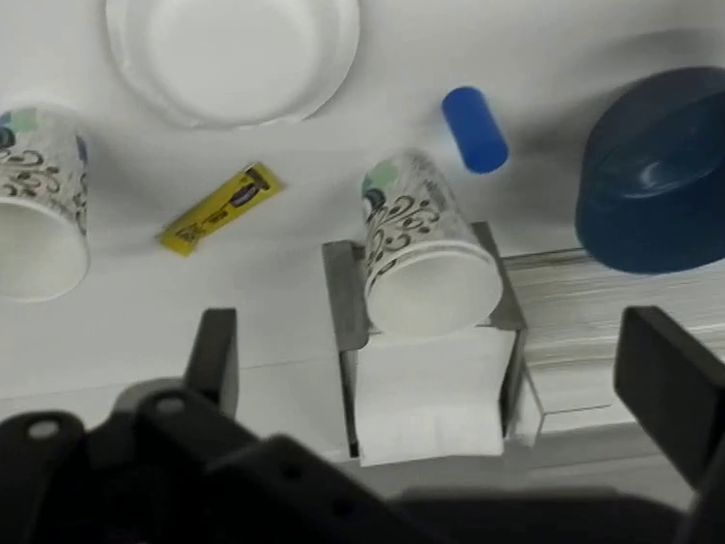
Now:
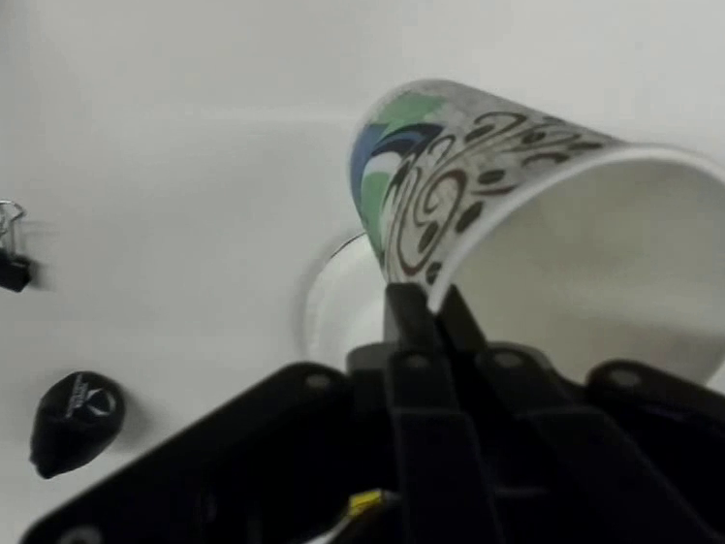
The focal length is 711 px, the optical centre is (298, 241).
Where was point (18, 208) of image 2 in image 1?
out of view
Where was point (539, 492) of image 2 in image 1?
on the gripper
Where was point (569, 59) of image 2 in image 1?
out of view
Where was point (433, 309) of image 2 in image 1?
on the gripper
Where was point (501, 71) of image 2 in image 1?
out of view
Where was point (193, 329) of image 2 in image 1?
[3, 69]
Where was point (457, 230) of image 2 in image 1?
moved
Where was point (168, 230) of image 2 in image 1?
out of view
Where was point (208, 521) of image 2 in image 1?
on the gripper
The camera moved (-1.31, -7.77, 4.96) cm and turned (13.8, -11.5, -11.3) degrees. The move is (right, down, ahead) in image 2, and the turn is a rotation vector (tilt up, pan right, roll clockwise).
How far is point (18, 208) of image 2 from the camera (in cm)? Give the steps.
Match in image 1: out of view, so can't triangulate
Depth ≈ 43.8 cm
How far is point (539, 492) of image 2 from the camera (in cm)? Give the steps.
Match in image 1: it moves with the camera, so can't triangulate
Depth ≈ 9.7 cm
